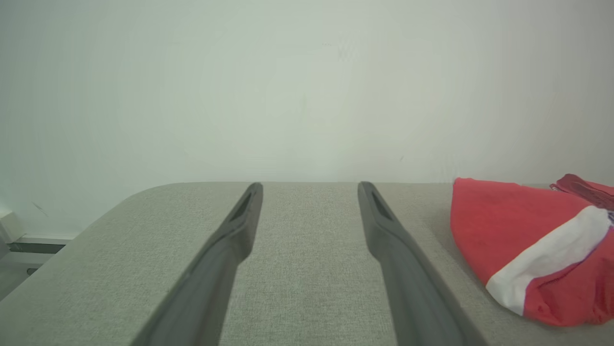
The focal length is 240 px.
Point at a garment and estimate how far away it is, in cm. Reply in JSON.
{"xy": [527, 240], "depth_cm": 22.6}
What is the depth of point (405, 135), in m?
0.605
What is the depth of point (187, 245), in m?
0.297
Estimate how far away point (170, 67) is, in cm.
52.2
